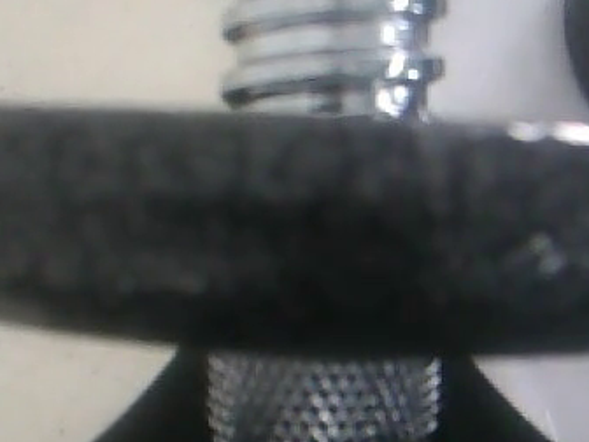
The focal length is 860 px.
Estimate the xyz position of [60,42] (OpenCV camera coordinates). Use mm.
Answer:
(-61, -46, 227)

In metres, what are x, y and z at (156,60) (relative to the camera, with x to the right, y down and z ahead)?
(-0.036, -0.042, 0.227)

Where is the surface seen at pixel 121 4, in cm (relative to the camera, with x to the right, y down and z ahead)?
(-4.6, -5.8, 23.2)

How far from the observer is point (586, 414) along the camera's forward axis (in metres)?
0.205

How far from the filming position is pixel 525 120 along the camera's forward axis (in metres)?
0.230

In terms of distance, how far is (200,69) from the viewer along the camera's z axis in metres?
0.228

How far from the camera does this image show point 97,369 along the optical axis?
0.201m

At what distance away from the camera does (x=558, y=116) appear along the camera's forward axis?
0.759ft

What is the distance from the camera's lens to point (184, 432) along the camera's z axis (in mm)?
85

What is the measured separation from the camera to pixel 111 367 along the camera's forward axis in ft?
0.660

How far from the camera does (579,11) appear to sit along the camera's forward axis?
0.234 m

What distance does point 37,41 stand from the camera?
227 mm
